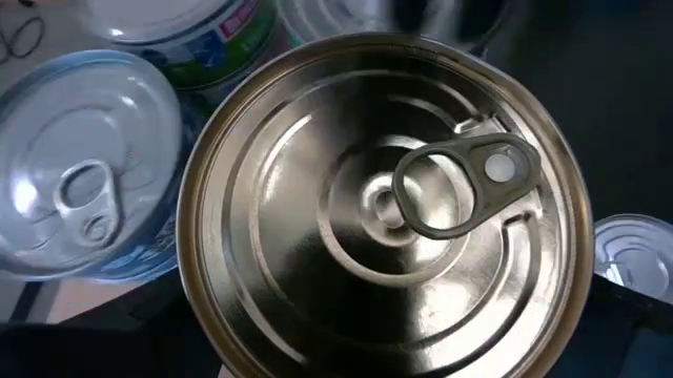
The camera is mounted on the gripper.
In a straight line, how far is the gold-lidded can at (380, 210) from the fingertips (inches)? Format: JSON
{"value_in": 1.5}
